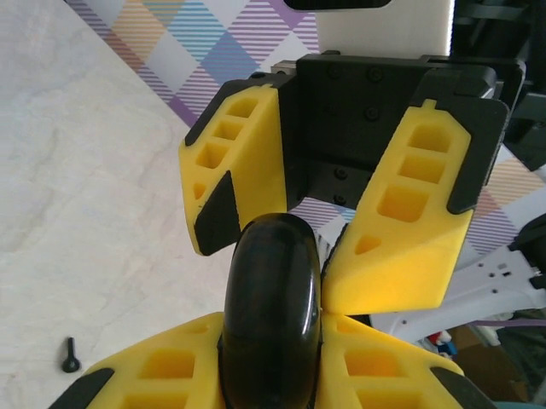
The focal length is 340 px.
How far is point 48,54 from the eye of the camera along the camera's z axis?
0.50 m

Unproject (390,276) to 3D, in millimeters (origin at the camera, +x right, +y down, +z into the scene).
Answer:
(29, 17, 80)

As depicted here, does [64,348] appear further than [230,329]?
Yes

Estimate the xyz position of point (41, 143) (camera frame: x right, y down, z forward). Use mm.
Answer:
(-282, -77, 413)

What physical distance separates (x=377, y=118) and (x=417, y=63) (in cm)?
2.4

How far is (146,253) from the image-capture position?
0.44 metres

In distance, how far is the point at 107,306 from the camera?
1.200ft

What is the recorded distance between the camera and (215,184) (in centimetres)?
10.3

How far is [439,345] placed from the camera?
0.64m

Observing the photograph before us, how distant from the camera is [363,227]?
0.08 m

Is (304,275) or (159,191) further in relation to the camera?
(159,191)

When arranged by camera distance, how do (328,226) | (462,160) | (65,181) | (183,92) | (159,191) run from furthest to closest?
1. (328,226)
2. (183,92)
3. (159,191)
4. (65,181)
5. (462,160)

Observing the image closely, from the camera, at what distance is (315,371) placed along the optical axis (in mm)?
66

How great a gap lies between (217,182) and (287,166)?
46mm

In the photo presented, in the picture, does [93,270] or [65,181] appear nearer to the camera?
[93,270]

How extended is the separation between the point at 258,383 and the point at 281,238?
0.03 m

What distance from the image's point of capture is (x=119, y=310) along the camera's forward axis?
0.37 metres

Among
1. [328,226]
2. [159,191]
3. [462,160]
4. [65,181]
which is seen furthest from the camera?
[328,226]

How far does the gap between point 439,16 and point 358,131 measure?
48 mm

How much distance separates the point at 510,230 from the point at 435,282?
2.482ft

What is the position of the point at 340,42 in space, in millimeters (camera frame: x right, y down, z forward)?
(30, -69, 140)

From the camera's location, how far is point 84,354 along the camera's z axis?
325mm

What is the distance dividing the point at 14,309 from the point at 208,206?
1.023ft
